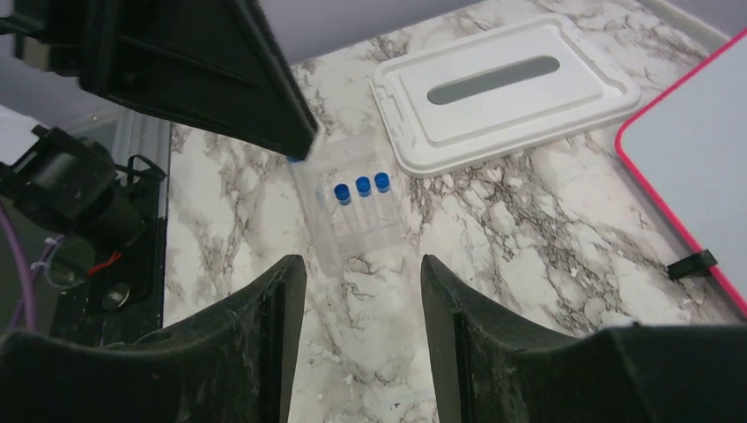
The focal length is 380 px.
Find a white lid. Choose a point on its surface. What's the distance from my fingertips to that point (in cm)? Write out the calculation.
Where the fingertips would meet: pixel (362, 262), depth: about 14.9 cm
White lid: pixel (496, 92), depth: about 46.5 cm
Forward = object depth - fingertip depth = 46.5 - 14.9 = 31.6 cm
Right of the fingertips: about 15.3 cm
Down from the fingertips: about -16.6 cm
Straight-line distance = sqrt(forward^2 + right^2 + down^2) = sqrt(31.6^2 + 15.3^2 + (-16.6)^2) = 38.8 cm
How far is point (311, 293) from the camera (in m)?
0.381
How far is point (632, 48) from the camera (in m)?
0.490
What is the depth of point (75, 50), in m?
0.131
